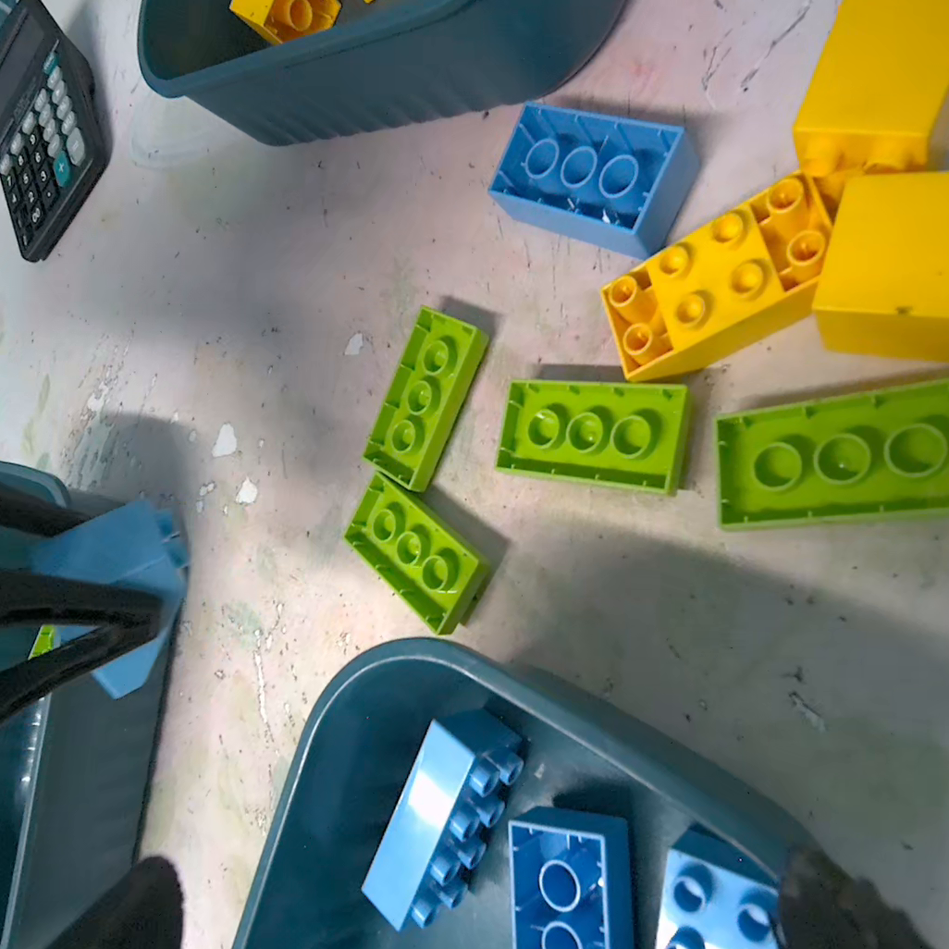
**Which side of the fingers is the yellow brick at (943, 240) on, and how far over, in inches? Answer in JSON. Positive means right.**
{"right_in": 4.4}

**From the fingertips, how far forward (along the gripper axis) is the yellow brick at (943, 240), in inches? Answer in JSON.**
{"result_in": 3.6}

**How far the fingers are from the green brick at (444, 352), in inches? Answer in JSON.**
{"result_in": 7.6}

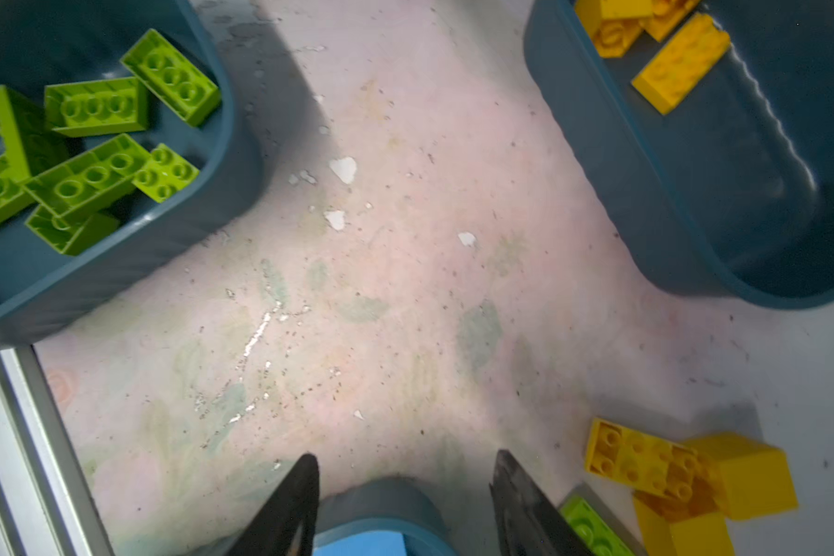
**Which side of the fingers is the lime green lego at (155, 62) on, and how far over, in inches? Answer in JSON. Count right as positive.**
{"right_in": -6.7}

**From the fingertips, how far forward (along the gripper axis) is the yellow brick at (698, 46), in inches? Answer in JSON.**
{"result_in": 8.1}

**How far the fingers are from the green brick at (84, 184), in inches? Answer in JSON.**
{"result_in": 9.9}

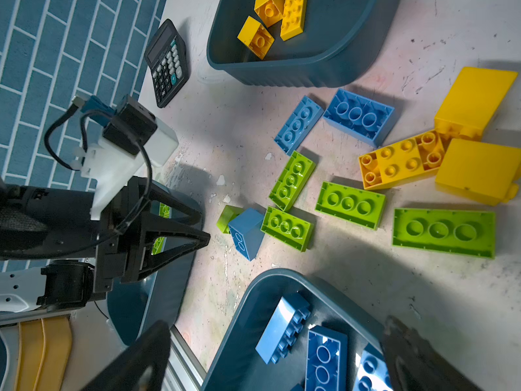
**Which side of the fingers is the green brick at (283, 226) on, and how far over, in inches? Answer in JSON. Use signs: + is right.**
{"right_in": 0.6}

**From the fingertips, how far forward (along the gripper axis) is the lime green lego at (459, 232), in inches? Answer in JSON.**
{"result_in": 3.0}

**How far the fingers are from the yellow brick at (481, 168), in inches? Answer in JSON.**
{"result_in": 6.6}

